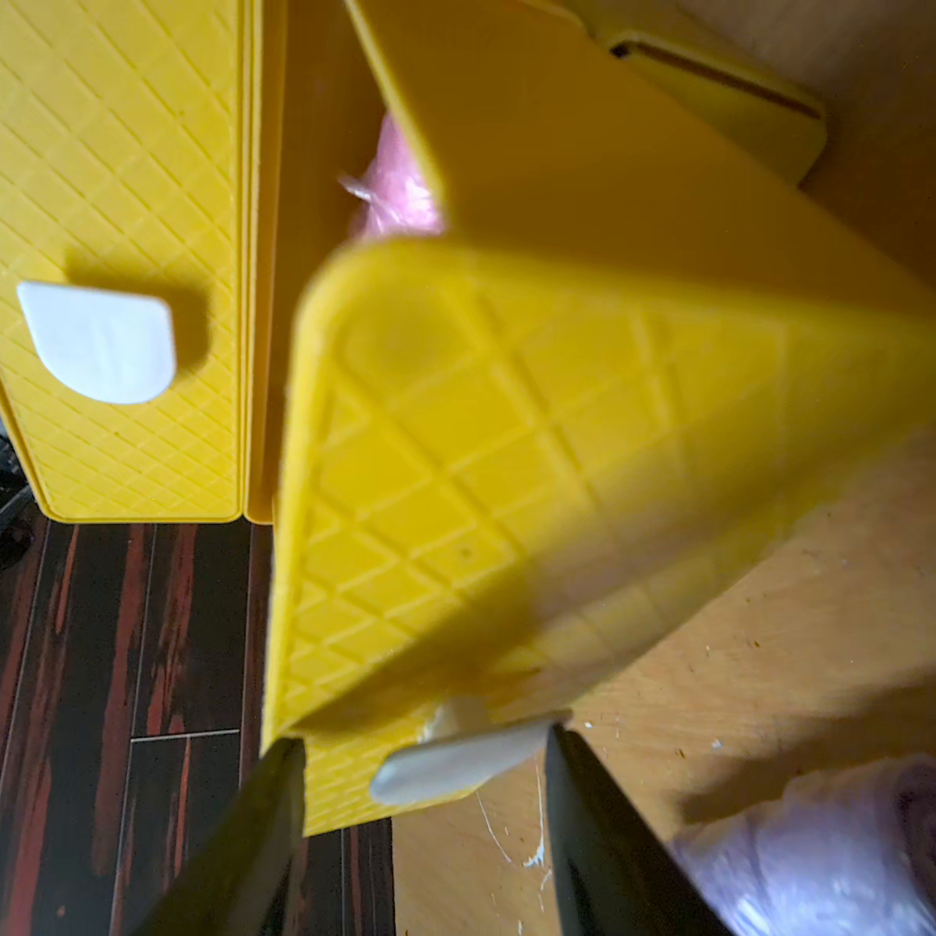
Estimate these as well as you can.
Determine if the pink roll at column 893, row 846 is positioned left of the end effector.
No.
